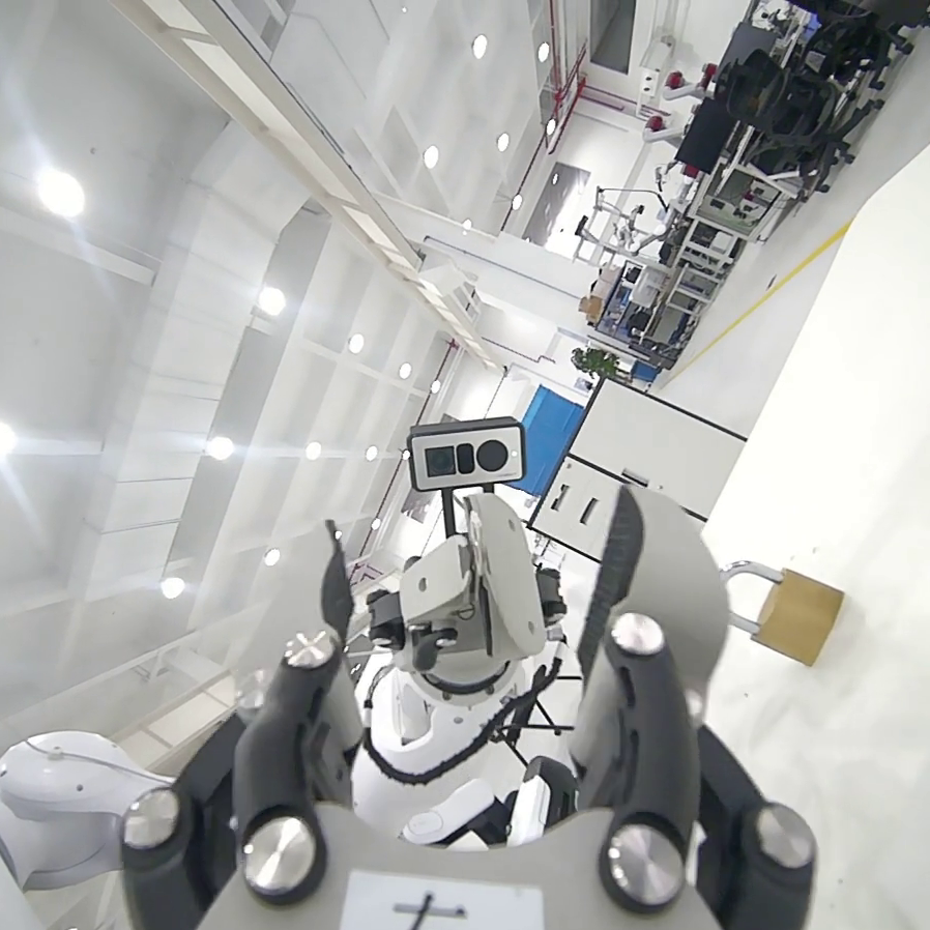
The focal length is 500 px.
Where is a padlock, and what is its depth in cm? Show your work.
Location: (797, 616)
Opposite edges: (757, 642), (789, 570)
Apparent span = sqrt((789 - 757)^2 + (642 - 570)^2) = 79 px
True span ≈ 4.1 cm
Depth = focal length * true span / apparent span = 500 * 4.1 / 79 = 25.9 cm
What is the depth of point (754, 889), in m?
0.061
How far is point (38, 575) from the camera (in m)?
3.279
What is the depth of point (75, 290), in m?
2.760
